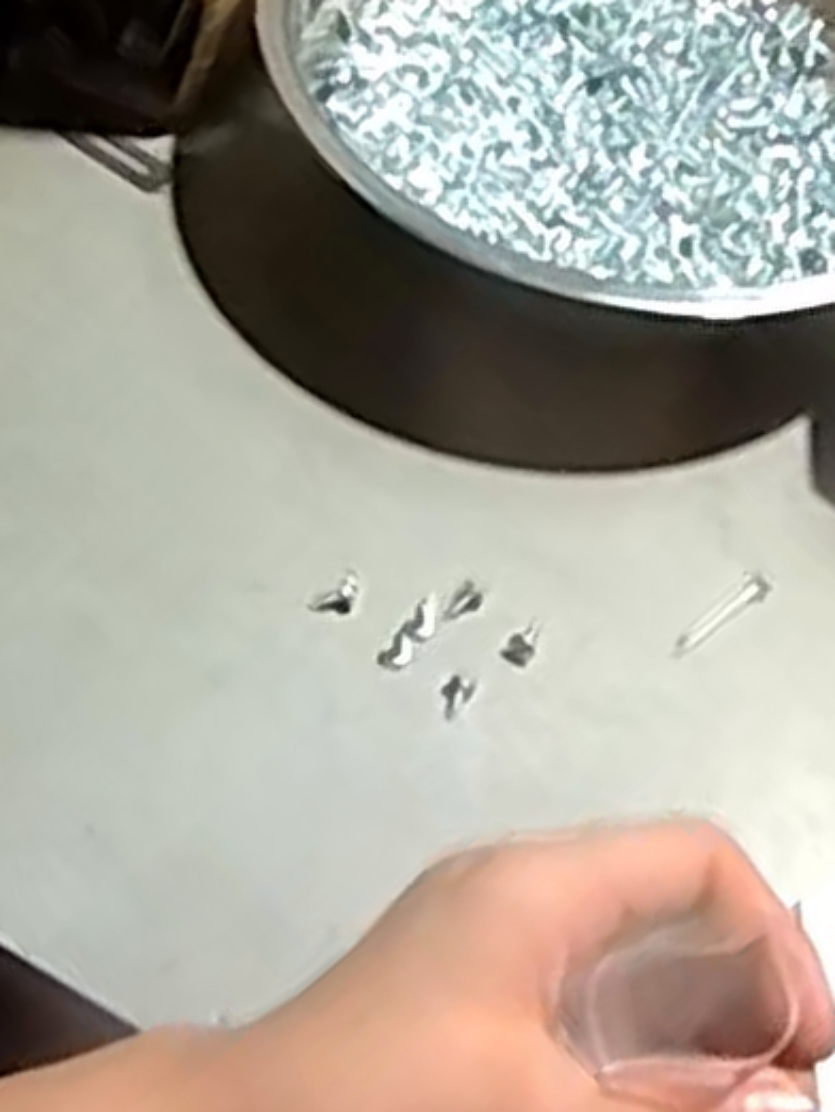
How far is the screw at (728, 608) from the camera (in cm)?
48.5
